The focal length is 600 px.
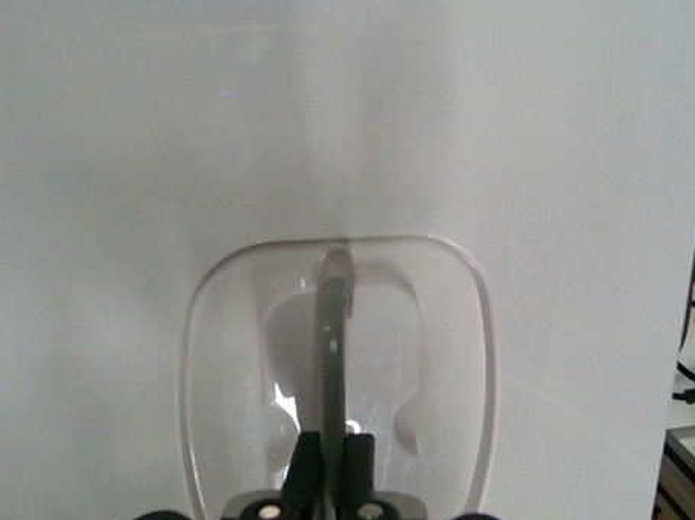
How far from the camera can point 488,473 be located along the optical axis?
0.194 m

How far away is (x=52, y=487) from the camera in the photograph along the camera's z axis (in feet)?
0.577

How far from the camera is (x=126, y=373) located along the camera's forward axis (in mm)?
168

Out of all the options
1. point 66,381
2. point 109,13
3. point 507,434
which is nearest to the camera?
point 109,13

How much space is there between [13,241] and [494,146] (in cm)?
12.9

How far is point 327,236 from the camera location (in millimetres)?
164

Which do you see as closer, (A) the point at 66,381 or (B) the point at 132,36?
(B) the point at 132,36

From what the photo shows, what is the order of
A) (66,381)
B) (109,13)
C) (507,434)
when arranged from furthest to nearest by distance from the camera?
(507,434) > (66,381) > (109,13)

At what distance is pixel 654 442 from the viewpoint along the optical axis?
201 millimetres

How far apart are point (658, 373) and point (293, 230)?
5.11 inches

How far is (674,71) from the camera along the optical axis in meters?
0.161

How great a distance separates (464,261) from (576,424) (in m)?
0.072

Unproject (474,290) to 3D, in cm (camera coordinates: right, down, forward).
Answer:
(3.8, 0.9, 17.4)

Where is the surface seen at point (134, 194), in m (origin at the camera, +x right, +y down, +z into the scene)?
(-0.054, -0.017, 0.154)

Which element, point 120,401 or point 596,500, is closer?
point 120,401

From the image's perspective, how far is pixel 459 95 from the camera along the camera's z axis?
15.6 centimetres

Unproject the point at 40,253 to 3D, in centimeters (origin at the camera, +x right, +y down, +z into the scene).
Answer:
(-7.9, -0.2, 15.6)

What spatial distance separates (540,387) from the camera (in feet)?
0.612

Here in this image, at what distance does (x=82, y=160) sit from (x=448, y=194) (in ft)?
0.313

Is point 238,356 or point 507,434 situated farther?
point 507,434

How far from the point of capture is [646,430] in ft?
0.651

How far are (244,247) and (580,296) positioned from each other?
0.101 metres

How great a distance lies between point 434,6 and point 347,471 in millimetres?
115
